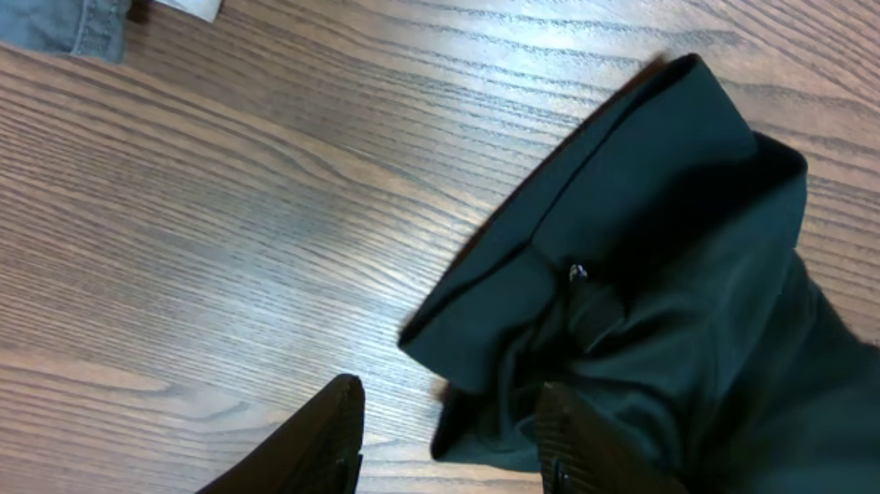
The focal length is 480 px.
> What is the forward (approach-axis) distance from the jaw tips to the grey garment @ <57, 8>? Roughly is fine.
About 0.10 m along the axis.
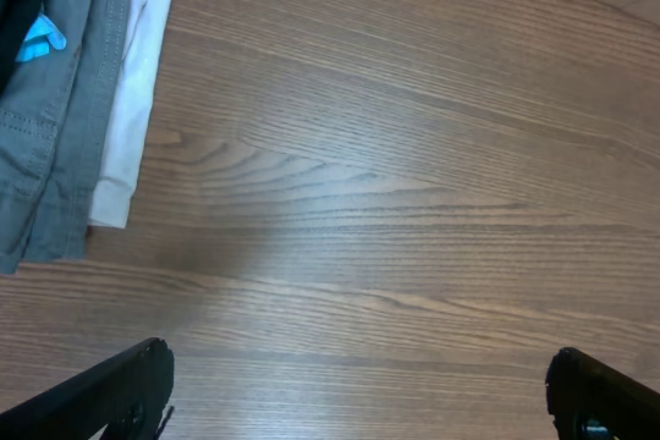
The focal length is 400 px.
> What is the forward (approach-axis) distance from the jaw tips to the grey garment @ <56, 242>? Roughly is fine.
About 0.18 m along the axis.
